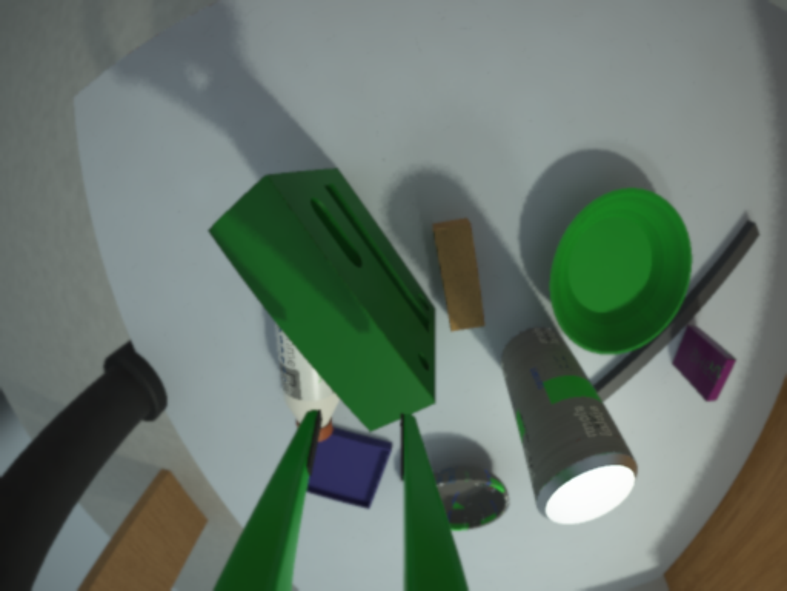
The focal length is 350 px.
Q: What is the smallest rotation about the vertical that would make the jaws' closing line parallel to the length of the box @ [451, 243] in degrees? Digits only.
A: 76
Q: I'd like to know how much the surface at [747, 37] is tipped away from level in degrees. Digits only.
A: 0
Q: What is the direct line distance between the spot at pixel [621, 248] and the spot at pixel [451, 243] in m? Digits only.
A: 0.13
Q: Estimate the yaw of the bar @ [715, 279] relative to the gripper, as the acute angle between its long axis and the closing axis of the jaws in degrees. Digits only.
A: 50
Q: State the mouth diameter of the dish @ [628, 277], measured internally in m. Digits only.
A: 0.11
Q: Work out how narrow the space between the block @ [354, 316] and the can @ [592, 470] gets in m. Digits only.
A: 0.06
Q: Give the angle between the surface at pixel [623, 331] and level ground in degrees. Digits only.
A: 51
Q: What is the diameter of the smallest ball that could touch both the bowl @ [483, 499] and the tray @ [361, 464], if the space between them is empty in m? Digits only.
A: 0.04
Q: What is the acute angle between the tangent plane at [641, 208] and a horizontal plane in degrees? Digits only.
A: 51
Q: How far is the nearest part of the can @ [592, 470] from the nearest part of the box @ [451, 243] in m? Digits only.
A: 0.03
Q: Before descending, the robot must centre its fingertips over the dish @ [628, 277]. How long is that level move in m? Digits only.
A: 0.16
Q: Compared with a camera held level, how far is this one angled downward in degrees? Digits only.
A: 68
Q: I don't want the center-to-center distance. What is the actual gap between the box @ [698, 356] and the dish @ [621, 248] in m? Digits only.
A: 0.05
